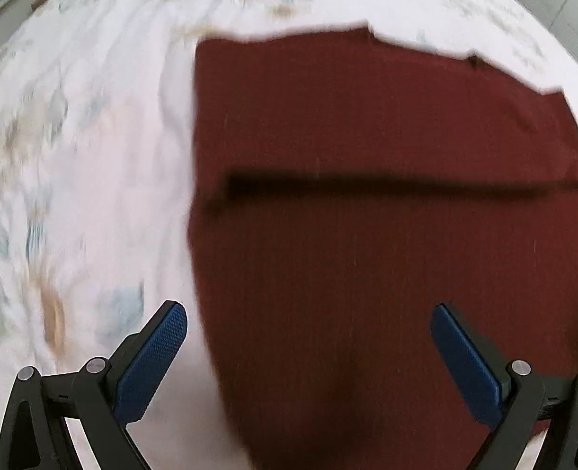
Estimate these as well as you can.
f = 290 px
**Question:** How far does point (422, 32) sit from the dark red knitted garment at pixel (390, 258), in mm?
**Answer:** about 345 millimetres

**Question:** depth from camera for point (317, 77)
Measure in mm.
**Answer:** about 232 millimetres

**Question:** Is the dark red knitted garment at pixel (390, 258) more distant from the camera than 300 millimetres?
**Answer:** no

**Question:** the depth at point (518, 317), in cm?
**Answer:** about 16.9 centimetres

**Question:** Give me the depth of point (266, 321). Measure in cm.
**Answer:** about 16.4 centimetres

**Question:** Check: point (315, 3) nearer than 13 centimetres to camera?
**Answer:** no

